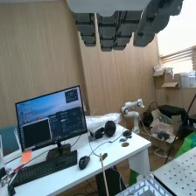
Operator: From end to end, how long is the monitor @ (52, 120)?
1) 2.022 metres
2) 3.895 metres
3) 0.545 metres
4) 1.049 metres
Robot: 3) 0.545 metres
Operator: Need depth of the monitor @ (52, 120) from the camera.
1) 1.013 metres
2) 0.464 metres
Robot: 1) 1.013 metres
